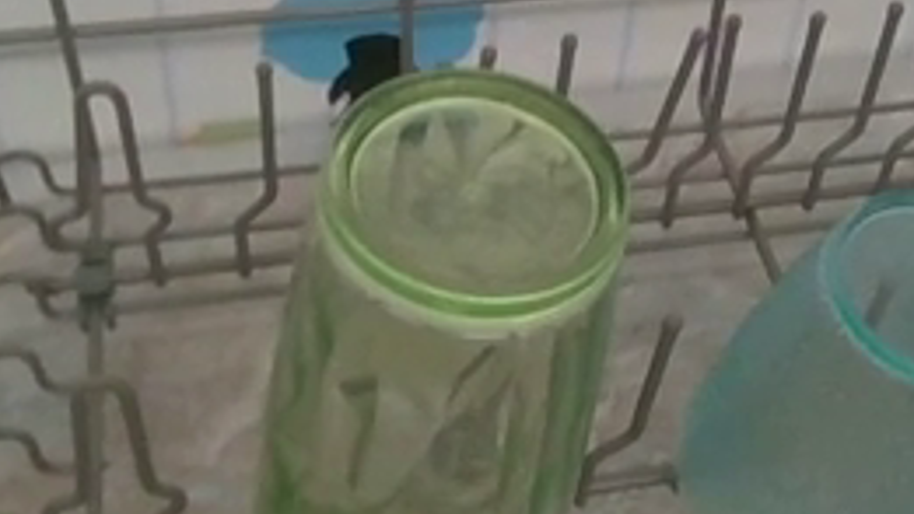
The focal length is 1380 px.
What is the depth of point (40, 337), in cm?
46.3
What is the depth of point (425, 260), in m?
0.255
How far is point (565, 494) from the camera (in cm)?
32.0
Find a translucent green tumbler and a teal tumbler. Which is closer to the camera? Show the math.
Translucent green tumbler: at (442, 340), depth ≈ 25.5 cm
Teal tumbler: at (856, 403), depth ≈ 30.8 cm
Compare the depths: 25.5 < 30.8
Closer: translucent green tumbler
